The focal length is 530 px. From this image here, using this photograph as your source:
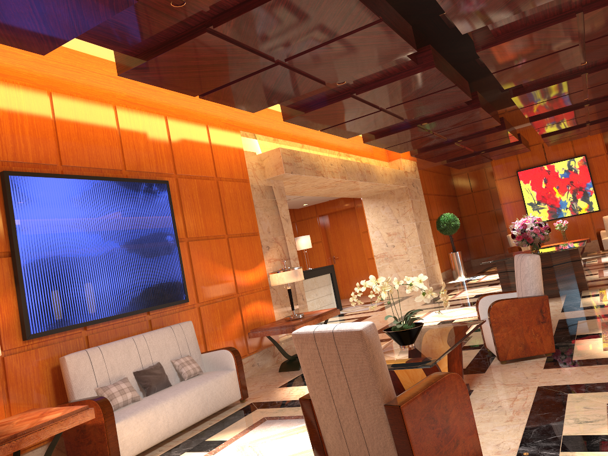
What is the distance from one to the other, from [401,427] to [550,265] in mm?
6914

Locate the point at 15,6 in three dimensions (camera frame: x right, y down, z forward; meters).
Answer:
(-1.86, -1.29, 3.39)

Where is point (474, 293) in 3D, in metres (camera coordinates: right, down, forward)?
(3.59, 1.83, 11.09)

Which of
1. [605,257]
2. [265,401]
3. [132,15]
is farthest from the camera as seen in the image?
[605,257]

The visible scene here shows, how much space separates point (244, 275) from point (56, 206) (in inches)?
115

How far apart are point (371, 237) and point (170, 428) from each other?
1001cm

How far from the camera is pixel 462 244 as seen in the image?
1881 cm

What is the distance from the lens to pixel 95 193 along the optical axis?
209 inches

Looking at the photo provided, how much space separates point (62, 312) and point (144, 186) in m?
1.72

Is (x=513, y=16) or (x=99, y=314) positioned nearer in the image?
(x=99, y=314)

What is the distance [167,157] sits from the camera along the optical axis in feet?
21.1

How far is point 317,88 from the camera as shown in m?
6.16

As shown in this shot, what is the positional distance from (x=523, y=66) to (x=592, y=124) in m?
7.44

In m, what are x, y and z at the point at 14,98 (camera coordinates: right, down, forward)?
(-2.65, -0.99, 4.82)

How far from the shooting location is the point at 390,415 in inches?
98.2

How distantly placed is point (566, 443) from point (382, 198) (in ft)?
36.1

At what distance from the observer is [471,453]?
2.72 metres

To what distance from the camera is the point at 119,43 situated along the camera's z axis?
4355 millimetres

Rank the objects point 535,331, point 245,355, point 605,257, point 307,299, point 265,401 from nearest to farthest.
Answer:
1. point 535,331
2. point 265,401
3. point 245,355
4. point 307,299
5. point 605,257

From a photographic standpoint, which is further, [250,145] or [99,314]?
[250,145]

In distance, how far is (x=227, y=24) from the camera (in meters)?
4.18

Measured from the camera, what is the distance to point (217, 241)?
22.6 ft
